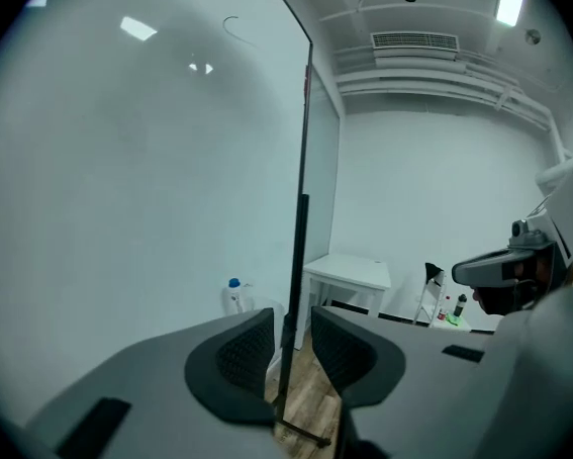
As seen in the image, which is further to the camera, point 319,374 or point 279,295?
point 319,374

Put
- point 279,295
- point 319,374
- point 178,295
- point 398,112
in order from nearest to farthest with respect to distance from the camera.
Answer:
point 178,295 → point 279,295 → point 319,374 → point 398,112

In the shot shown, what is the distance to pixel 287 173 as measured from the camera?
312mm

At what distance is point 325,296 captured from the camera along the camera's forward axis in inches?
68.49

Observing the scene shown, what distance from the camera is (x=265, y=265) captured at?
27.7 centimetres

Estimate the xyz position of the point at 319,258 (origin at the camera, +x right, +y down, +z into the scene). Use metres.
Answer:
(0.306, 0.265, 1.365)

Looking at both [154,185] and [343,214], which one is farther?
[343,214]

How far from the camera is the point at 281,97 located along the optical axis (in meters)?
0.255

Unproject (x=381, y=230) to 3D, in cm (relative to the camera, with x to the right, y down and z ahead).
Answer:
(104.1, -0.2, 151.0)

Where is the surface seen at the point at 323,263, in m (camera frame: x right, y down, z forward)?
(0.308, 0.279, 1.214)

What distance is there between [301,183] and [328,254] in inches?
53.99

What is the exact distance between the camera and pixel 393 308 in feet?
4.653

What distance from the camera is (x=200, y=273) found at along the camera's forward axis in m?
0.164

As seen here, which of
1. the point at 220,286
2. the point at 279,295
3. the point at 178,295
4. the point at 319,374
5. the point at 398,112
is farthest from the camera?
the point at 398,112

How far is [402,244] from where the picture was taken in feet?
4.600

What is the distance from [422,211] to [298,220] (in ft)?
5.605

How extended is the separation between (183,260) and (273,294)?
0.213 metres

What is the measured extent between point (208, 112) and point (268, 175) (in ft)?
0.445

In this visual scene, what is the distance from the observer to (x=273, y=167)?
26.8cm

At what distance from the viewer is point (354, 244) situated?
64.65 inches

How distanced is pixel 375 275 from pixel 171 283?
3.850ft

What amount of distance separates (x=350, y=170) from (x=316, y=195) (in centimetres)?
83.2
